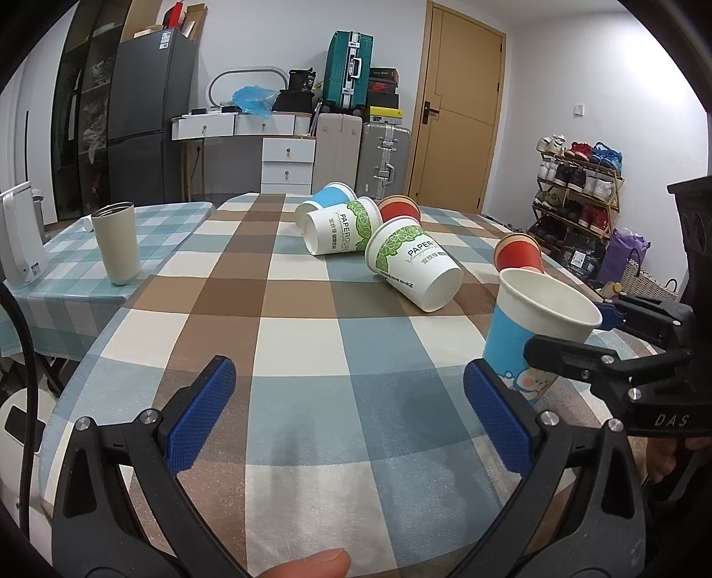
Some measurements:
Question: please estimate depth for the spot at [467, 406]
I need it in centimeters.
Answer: 17.9 centimeters

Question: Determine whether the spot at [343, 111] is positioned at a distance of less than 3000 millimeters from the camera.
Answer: yep

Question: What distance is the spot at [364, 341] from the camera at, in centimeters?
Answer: 23.4 centimeters

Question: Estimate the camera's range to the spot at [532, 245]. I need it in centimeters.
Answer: 33.2 centimeters

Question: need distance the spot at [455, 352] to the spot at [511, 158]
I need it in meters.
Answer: 3.615 meters

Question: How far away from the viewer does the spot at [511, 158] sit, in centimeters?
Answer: 277.6 centimeters

